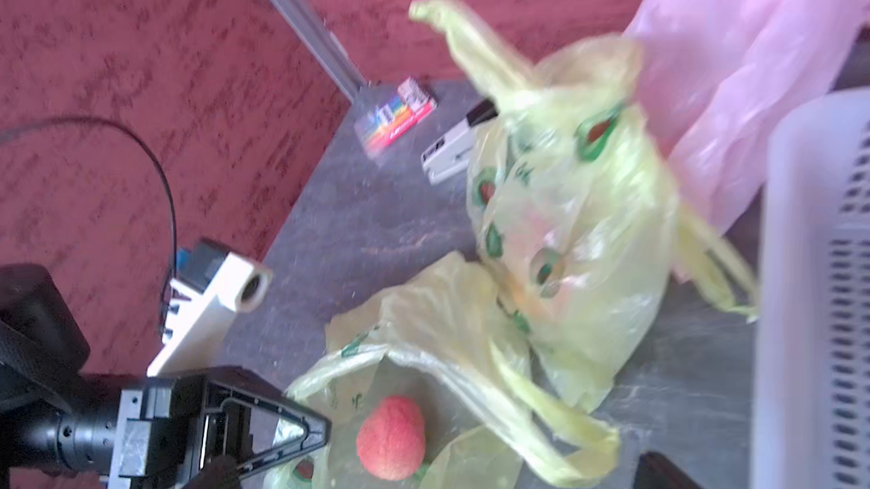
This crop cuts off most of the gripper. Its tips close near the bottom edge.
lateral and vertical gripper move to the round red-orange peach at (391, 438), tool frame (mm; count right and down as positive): [-38, 217]
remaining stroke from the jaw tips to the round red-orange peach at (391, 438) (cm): 19
